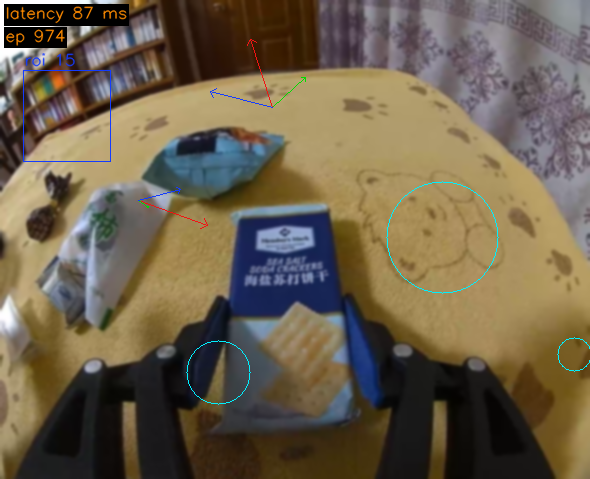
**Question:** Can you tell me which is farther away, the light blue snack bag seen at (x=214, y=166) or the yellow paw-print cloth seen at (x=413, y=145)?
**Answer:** yellow paw-print cloth

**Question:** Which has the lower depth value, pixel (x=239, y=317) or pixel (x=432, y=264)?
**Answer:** pixel (x=239, y=317)

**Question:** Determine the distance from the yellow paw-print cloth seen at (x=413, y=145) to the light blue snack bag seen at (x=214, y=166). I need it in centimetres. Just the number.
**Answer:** 18.2

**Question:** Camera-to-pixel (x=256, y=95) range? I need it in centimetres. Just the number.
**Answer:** 31.3

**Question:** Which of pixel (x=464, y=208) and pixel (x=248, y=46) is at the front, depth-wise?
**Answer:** pixel (x=464, y=208)

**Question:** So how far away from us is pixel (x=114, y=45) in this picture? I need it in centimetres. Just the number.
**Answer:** 96.1

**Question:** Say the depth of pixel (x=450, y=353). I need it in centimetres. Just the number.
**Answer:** 10.5

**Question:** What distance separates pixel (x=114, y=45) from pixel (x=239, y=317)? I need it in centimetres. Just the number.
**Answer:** 184.8

